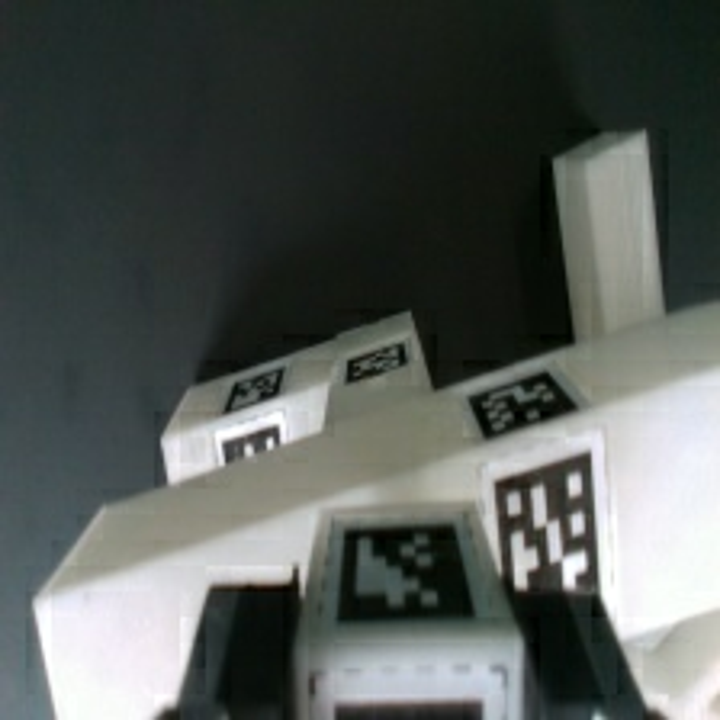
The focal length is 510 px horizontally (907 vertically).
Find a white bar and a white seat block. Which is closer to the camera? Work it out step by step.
White bar: at (602, 226), depth ≈ 15.9 cm
White seat block: at (226, 531), depth ≈ 10.1 cm
Depths: 10.1 < 15.9
Closer: white seat block
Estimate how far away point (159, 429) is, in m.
0.201
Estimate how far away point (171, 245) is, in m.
0.193
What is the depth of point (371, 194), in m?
0.190
